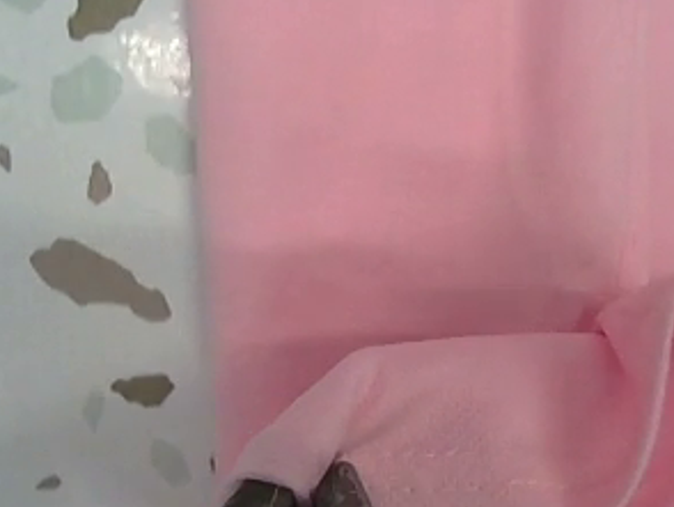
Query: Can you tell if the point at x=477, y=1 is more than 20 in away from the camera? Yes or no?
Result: No.
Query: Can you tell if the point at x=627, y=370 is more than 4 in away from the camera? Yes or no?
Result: Yes.
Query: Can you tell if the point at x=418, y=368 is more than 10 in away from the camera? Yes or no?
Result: No.
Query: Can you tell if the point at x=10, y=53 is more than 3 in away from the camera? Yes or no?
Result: Yes.
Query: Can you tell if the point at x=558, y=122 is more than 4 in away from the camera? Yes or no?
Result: Yes.
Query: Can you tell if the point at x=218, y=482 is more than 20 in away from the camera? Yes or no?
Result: No.
